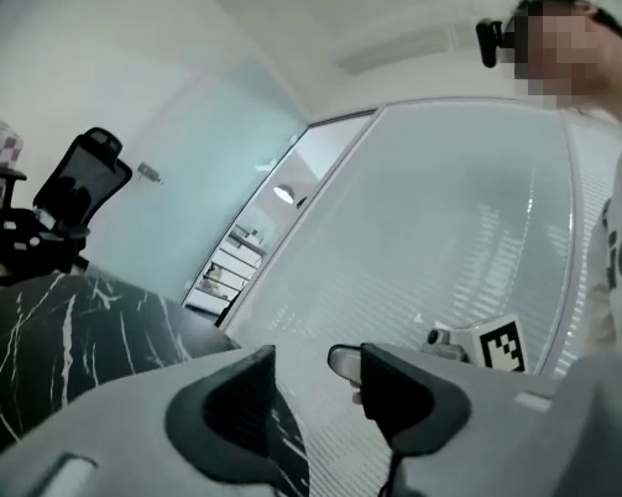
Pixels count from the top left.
Operator: Can you estimate how far the point at <246, 292> is from the point at <395, 319>? Report lengths in cm.
Robot: around 76.8 centimetres
Operator: Need depth of the point at <250, 194> from the camera. Report lengths in cm.
Robot: around 179.3 centimetres
Operator: Between the point at <204, 271> and the point at <395, 319>, what's closest to the camera?
Robot: the point at <395, 319>
Operator: Is it the point at <433, 214> or the point at <242, 155> that's farther from the camera?
Robot: the point at <242, 155>
Operator: How far does the point at <250, 194> sit from the point at <242, 155>? Report lengths in cm.
Robot: around 38.6 centimetres
Operator: In this picture, how far from the camera is the point at <322, 197>? Report lengths in cm.
Robot: around 103.0 centimetres
